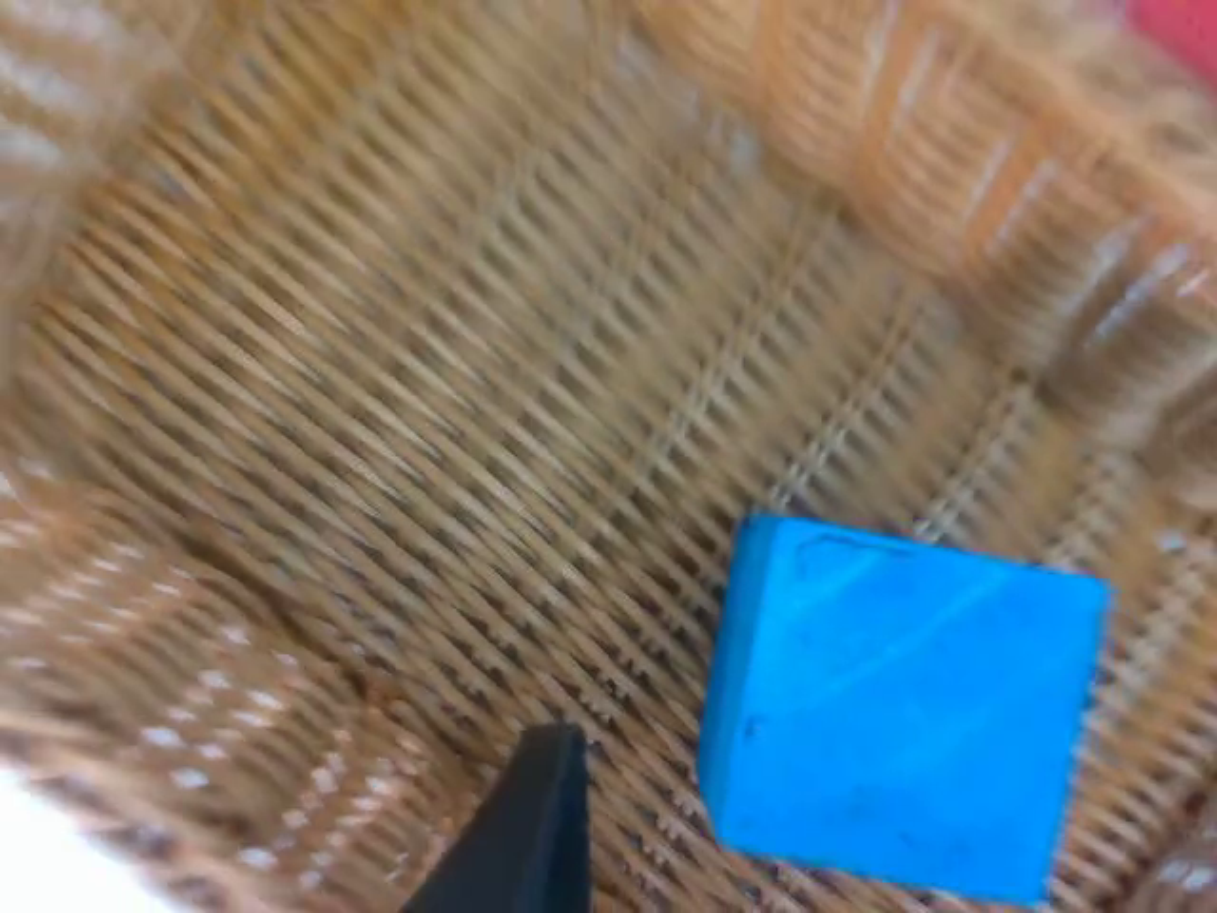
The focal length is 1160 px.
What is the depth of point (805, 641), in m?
0.171
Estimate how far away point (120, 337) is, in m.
0.223
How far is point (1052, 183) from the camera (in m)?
0.189
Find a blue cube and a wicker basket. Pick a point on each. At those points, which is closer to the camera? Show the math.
Blue cube: at (904, 714), depth ~ 17.0 cm
Wicker basket: at (383, 343), depth ~ 22.3 cm
Compare the depths: 17.0 < 22.3
Closer: blue cube
